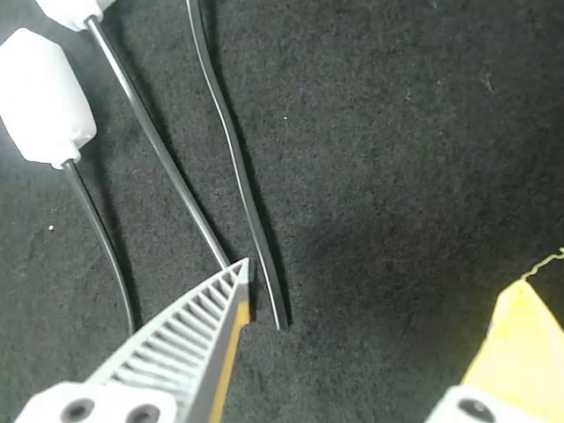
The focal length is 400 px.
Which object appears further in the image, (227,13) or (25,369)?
(25,369)

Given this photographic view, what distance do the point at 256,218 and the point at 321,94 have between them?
0.050m

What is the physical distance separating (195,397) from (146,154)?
0.351 ft

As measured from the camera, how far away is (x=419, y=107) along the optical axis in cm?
13.4

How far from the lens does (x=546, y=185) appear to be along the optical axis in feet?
0.407

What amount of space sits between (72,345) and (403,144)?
15.4 cm

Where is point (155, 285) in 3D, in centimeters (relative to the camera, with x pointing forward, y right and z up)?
(15.9, -4.6, -3.2)

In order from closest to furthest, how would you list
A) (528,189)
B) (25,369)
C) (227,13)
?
(528,189) < (227,13) < (25,369)

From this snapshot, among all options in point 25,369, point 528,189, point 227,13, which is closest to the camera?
point 528,189

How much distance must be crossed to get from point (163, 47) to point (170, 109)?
25 millimetres

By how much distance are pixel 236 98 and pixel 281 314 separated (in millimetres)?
82

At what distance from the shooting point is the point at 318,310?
0.465 feet

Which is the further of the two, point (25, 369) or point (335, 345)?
point (25, 369)

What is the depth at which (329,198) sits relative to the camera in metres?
0.141

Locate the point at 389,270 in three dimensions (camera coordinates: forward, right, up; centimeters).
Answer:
(13.5, 4.0, -2.2)

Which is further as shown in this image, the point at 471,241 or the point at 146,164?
the point at 146,164

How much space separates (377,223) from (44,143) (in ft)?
0.426

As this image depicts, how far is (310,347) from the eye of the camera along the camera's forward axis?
14.2 cm

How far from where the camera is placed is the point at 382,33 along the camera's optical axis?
0.453ft

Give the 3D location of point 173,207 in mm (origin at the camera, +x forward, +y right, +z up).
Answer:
(157, -39, -1)

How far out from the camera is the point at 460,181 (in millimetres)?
130

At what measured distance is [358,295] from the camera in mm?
138

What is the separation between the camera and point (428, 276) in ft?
0.433
